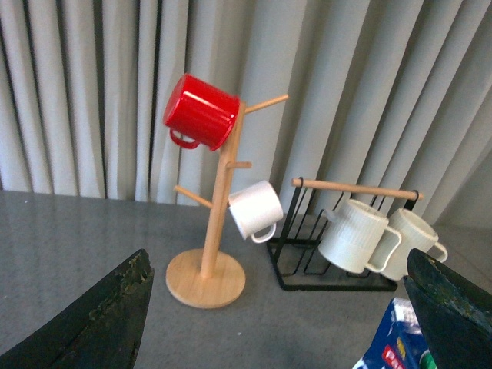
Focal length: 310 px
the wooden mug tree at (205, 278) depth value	0.49 m.
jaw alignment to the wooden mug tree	0.07 m left / 0.30 m down.
